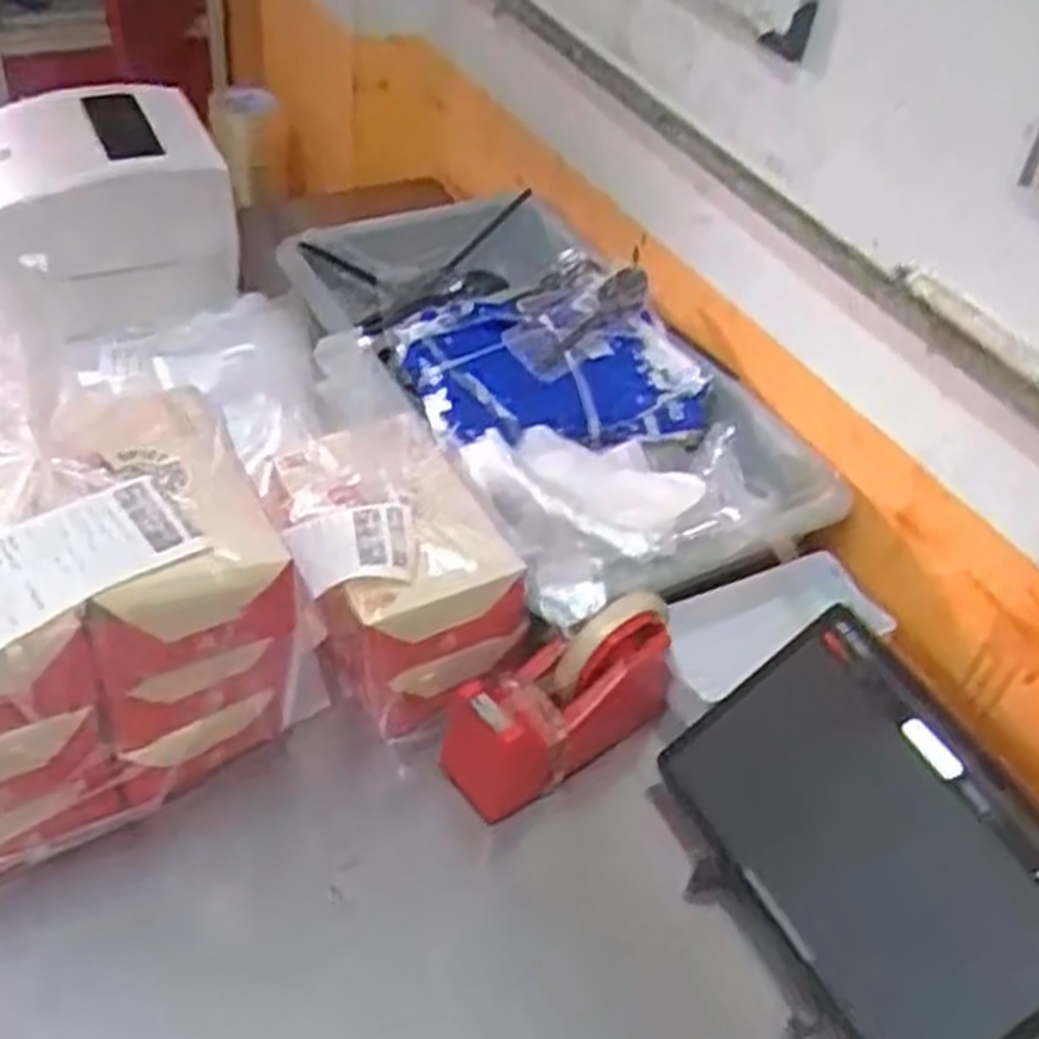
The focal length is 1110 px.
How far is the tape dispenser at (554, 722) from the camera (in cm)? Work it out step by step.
Endpoints: (446, 775), (670, 640)
Physical span ≈ 17.2 cm
Span in the image = √((670 - 446)² + (775 - 640)²) = 262 px
Depth = focal length × physical span / span in the image = 1110 × 17.2 / 262 = 72.9 cm
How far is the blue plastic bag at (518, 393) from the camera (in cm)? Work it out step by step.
Endpoints: (394, 372), (708, 376)
Physical span ≈ 25.3 cm
Span in the image = √((708 - 394)² + (376 - 372)²) = 314 px
Depth = focal length × physical span / span in the image = 1110 × 25.3 / 314 = 89.4 cm
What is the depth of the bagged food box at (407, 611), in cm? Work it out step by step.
Endpoints: (306, 443), (470, 681)
Physical span ≈ 19.6 cm
Span in the image = √((470 - 306)² + (681 - 443)²) = 289 px
Depth = focal length × physical span / span in the image = 1110 × 19.6 / 289 = 75.3 cm
